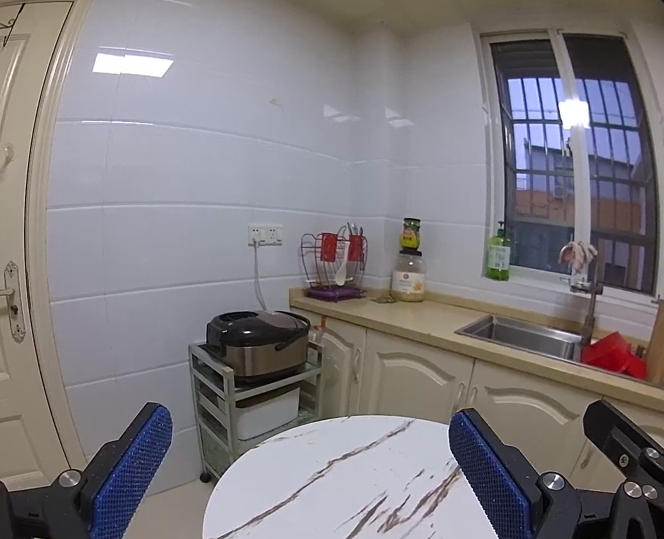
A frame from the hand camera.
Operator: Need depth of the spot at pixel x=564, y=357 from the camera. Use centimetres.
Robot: 112.7 cm
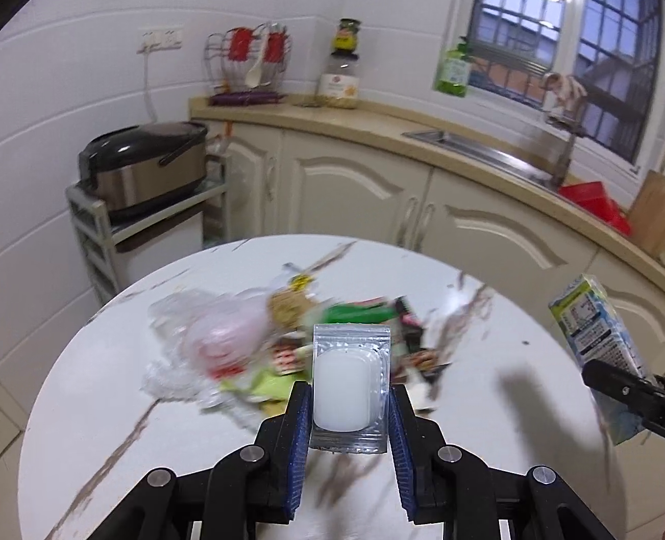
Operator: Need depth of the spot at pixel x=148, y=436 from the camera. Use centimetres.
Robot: 20.4 cm
